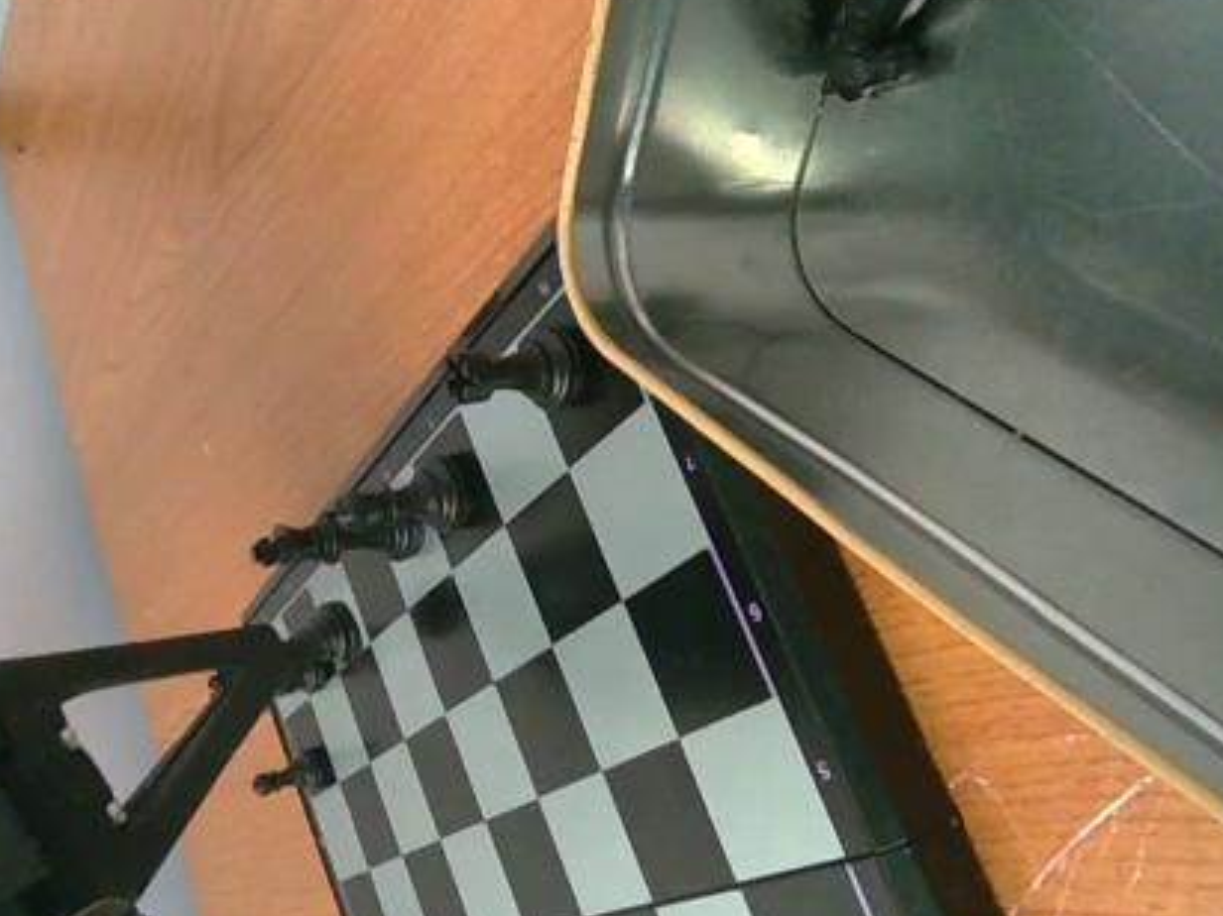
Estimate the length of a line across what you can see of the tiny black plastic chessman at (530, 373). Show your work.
Physical size ≈ 3.0 cm
Edge pixels: (450, 394), (586, 360)
Size in the image = √((586 - 450)² + (394 - 360)²) = 140 px
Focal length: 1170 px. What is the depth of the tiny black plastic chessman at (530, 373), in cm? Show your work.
Distance = focal length × physical size / size in the image = 1170 × 3.0 / 140 = 25.1 cm
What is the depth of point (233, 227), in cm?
42.5
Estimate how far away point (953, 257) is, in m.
0.184
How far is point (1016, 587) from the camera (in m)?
0.140
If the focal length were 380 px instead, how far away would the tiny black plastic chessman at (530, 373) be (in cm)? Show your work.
Distance = focal length × physical size / size in the image = 380 × 3.0 / 140 = 8.1 cm
